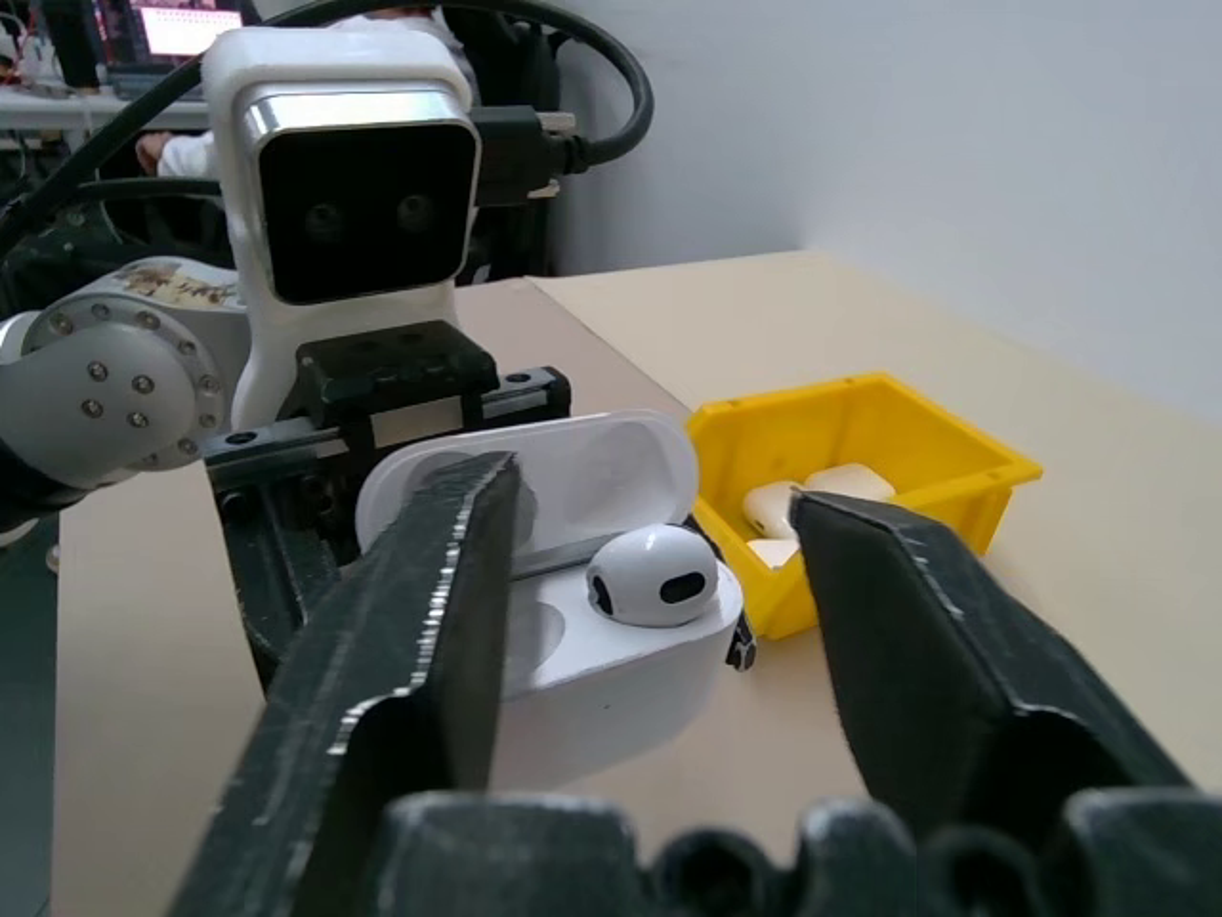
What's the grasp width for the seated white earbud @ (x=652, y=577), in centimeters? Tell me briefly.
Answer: The seated white earbud @ (x=652, y=577) has a width of 1.9 cm.
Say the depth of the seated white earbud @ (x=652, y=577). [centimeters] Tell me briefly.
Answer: The camera is separated from the seated white earbud @ (x=652, y=577) by 10.8 cm.
